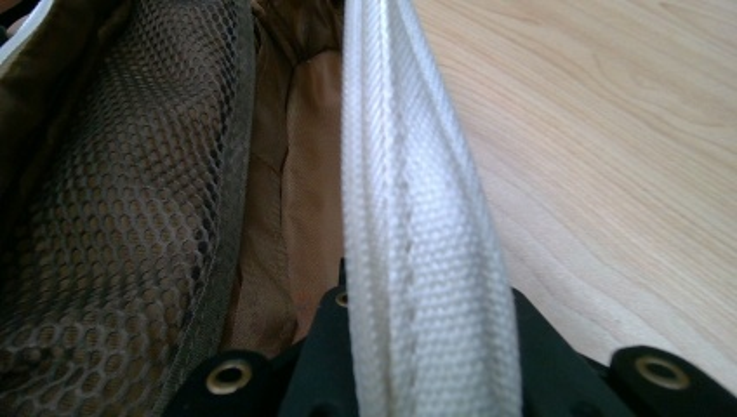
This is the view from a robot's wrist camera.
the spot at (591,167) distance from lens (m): 0.191
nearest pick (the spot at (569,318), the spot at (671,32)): spot at (569,318)
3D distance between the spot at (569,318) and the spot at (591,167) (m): 0.080
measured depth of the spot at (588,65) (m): 0.225
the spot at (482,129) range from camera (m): 0.215
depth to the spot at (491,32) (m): 0.256
